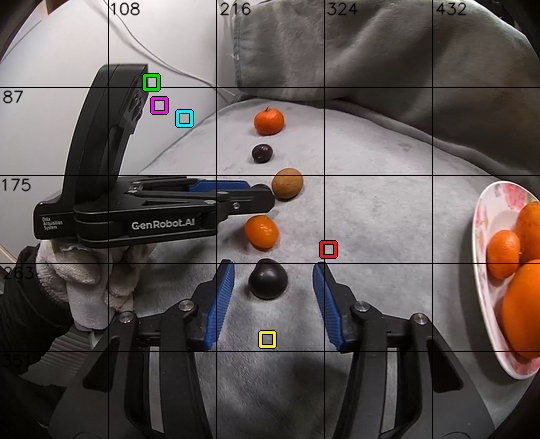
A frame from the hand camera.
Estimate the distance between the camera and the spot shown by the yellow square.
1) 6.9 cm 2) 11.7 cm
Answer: 2
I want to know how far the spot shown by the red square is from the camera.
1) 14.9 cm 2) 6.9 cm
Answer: 1
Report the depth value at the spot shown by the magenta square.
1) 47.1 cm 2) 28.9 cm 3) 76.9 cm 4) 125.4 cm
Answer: 2
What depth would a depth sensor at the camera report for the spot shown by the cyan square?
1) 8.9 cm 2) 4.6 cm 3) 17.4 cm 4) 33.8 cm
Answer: 4
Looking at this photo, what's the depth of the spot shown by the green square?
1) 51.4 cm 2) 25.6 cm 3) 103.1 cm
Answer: 2
